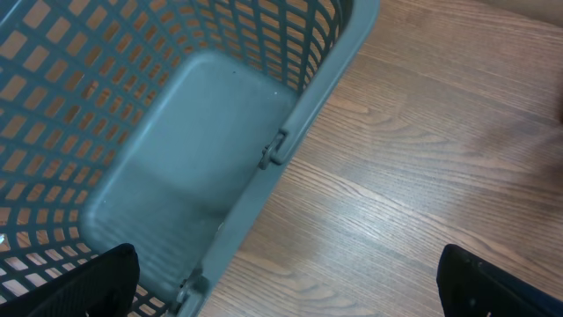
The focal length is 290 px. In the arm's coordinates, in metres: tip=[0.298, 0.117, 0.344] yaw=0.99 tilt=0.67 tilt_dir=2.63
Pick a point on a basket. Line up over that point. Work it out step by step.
Basket: at (164, 93)
Going straight down, the gripper lands at: (293, 229)
Gap right in the image: about -0.211 m
Gap up in the image: about 0.213 m
Image right, in the arm's axes = (cos(yaw), sin(yaw)) = (cos(0.99), sin(0.99)) = (0.549, 0.836)
Image up, in the arm's axes = (-sin(yaw), cos(yaw)) = (-0.836, 0.549)
Move = gap right * image right + gap up * image up = -0.211 * (0.549, 0.836) + 0.213 * (-0.836, 0.549) = (-0.294, -0.059) m
New position = tip + move = (0.298, 0.117) + (-0.294, -0.059) = (0.004, 0.058) m
Length of the move = sqrt((-0.294)^2 + (-0.059)^2) = 0.300 m
Lined up before moving (within 0.02 m)? 0.300 >= 0.02, so no
